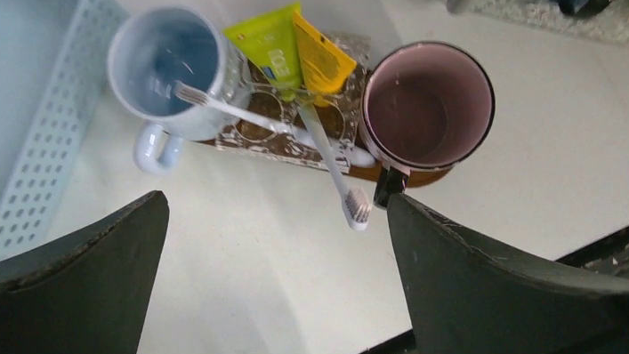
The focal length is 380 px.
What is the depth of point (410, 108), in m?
0.34
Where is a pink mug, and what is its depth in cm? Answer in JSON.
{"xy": [429, 100], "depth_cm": 34.0}
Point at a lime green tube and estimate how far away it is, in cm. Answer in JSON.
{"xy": [261, 36], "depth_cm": 22.8}
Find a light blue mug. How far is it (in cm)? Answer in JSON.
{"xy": [169, 47], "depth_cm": 34.5}
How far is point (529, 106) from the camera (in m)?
0.36
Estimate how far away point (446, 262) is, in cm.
9.7
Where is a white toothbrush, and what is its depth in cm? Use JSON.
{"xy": [188, 93], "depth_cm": 28.4}
